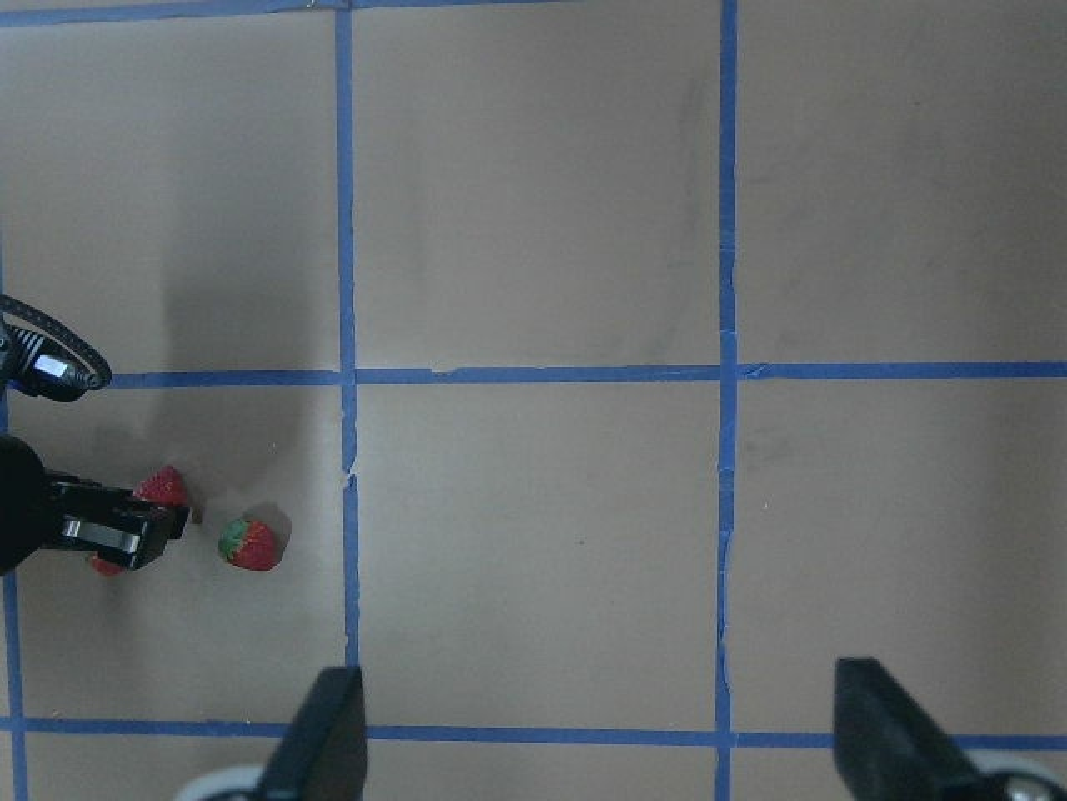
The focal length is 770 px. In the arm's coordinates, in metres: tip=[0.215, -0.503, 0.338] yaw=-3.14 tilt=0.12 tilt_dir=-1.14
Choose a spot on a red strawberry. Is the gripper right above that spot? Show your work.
Red strawberry: at (245, 543)
Going straight down, the gripper lands at: (588, 496)
Offset right in the image ≈ -0.213 m
Offset up in the image ≈ -0.022 m
Image right, in the arm's axes = (cos(yaw), sin(yaw)) = (cos(-3.14), sin(-3.14)) = (-1.000, -0.002)
Image up, in the arm's axes = (-sin(yaw), cos(yaw)) = (0.002, -1.000)
Move = offset right × image right + offset up × image up = -0.213 × (-1.000, -0.002) + (-0.022) × (0.002, -1.000) = (0.213, 0.022) m
New position = tip + move = (0.215, -0.503) + (0.213, 0.022) = (0.428, -0.481) m
Length of the move = √(0.213² + 0.022²) = 0.214 m
Lined up (within 0.02 m)? 0.214 ≥ 0.02, so no
